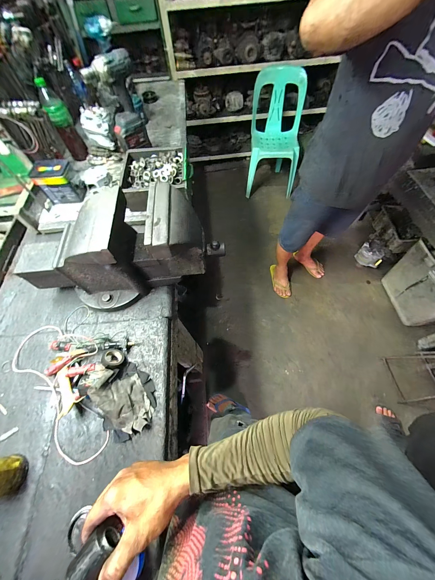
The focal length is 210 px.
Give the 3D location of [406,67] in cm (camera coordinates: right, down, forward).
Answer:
(50.5, -59.6, 57.1)

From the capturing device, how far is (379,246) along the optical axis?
155.4 cm

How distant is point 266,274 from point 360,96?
1302 millimetres

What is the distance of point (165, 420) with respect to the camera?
21.50 inches

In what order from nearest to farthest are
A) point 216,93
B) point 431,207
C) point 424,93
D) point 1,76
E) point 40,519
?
point 40,519, point 424,93, point 1,76, point 431,207, point 216,93

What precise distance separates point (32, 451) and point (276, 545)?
624 millimetres

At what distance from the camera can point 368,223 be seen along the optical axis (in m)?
1.877

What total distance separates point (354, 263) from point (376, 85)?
1.408 m

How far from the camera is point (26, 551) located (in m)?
0.449

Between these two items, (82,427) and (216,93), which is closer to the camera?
(82,427)

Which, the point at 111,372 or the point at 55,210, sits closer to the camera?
the point at 111,372

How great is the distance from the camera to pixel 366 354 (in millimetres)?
1464

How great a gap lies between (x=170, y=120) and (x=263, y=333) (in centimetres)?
139.9

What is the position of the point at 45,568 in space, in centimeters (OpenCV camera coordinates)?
(-35.5, 57.5, 44.1)

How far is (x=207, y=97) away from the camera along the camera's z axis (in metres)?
1.968

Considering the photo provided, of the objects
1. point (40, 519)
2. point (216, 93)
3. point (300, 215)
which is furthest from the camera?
point (216, 93)

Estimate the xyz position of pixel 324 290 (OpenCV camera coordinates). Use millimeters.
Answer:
(846, 1, 1693)

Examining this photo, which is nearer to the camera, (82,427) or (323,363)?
(82,427)

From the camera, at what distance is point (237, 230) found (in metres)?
1.962

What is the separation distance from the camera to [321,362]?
1.413 m

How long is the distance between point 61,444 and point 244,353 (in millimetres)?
1129

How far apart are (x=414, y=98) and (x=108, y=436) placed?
1.250 metres

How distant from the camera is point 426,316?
1347mm
